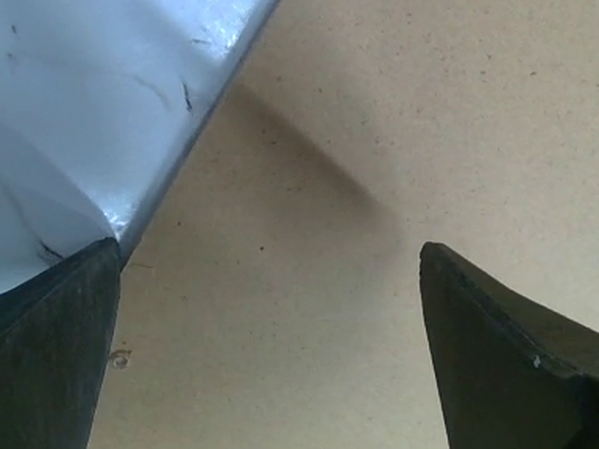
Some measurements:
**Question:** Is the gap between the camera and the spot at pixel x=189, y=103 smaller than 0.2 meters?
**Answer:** yes

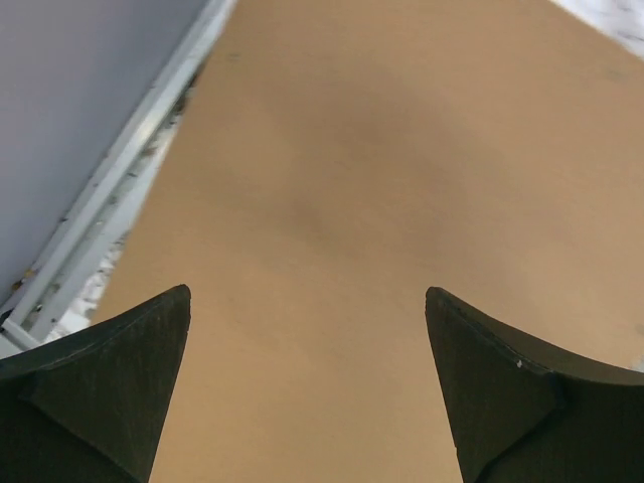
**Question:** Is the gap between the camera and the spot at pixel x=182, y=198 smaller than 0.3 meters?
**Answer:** yes

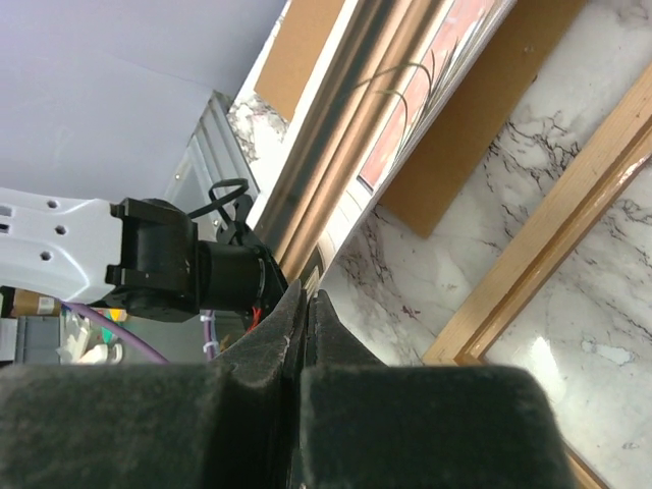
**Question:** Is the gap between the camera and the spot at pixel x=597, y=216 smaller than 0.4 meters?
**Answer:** yes

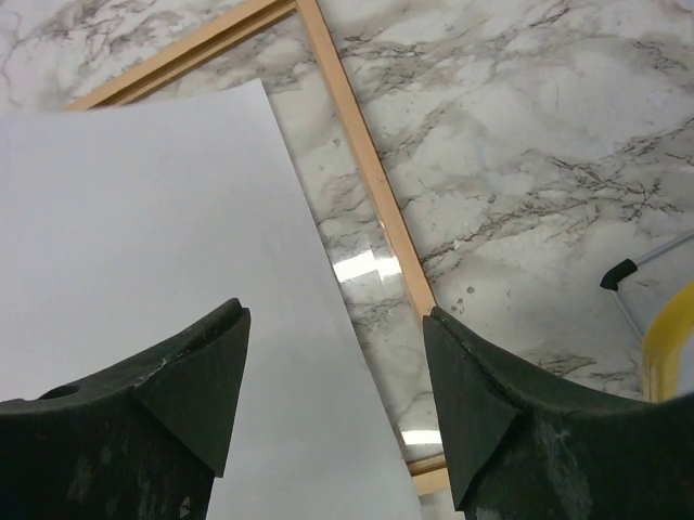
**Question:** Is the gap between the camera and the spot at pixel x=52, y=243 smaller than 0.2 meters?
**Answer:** no

